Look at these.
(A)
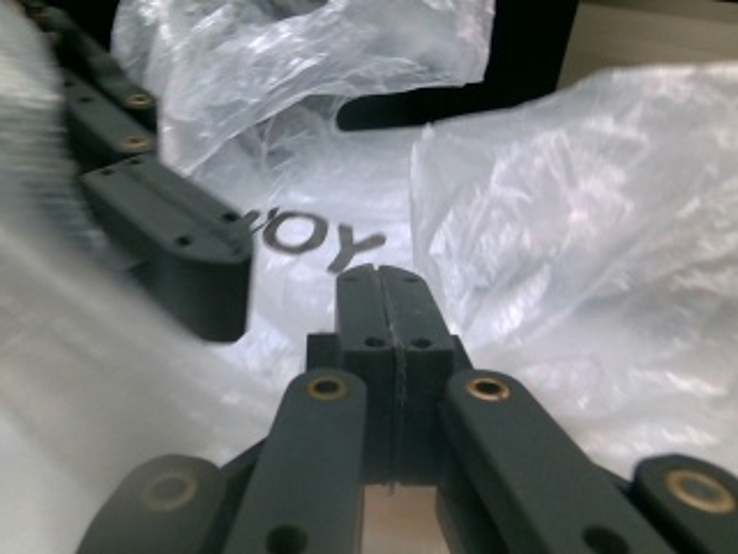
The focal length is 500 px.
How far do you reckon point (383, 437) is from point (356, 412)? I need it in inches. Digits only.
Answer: 0.7
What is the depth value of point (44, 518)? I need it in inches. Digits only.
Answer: 10.5
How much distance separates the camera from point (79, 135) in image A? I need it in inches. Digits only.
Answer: 4.5
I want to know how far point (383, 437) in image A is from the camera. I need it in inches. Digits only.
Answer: 3.1
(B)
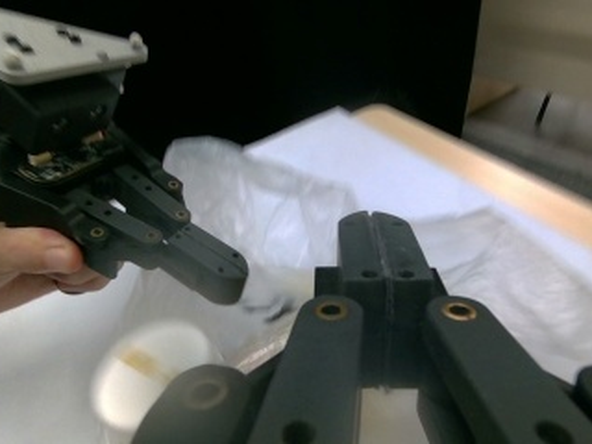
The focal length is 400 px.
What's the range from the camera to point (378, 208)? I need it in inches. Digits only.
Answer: 15.5
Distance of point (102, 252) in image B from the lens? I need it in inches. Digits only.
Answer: 7.5
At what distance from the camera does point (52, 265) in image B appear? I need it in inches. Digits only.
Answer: 7.4
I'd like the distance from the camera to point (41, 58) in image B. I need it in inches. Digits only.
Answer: 6.5
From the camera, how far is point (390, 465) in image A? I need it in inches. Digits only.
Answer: 3.1
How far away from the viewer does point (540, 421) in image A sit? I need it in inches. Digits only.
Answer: 2.5
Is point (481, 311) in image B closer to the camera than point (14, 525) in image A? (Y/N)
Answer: Y
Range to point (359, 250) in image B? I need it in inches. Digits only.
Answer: 3.6
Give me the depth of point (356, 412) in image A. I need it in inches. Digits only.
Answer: 2.6
